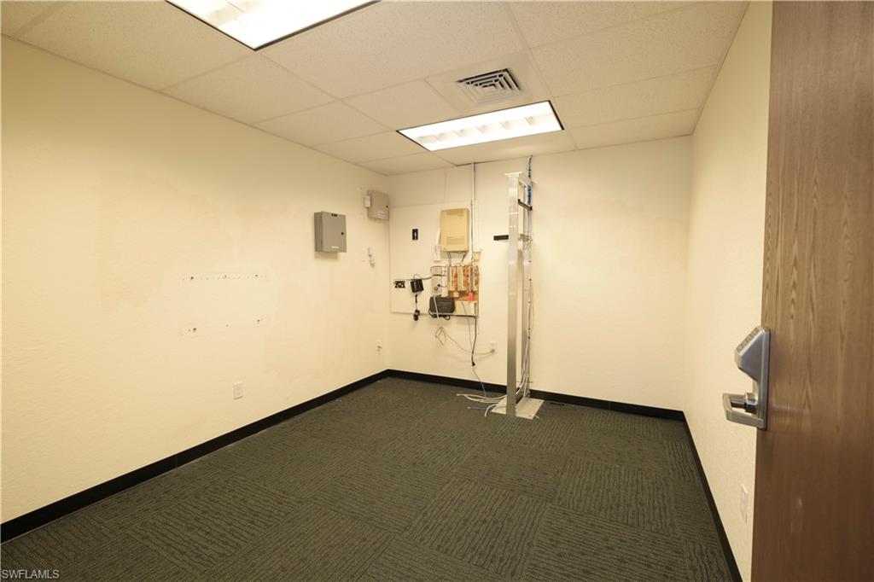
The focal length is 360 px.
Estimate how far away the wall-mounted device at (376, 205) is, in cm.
417.8
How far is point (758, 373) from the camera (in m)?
0.803
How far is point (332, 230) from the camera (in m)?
3.480
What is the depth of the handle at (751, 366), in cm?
84.3
